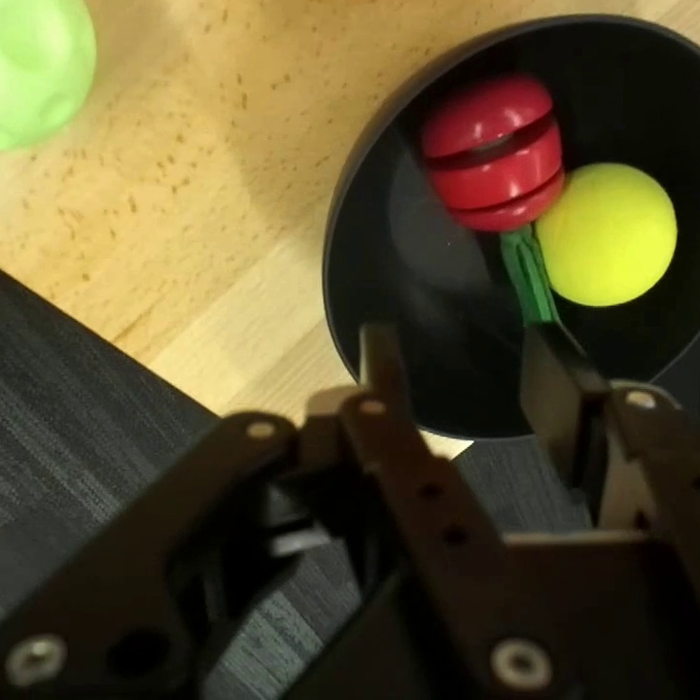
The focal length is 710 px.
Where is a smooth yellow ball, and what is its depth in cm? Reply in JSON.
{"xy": [609, 225], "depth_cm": 29.8}
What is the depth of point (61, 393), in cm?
126.2
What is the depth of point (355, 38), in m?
0.293
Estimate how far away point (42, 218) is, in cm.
30.6
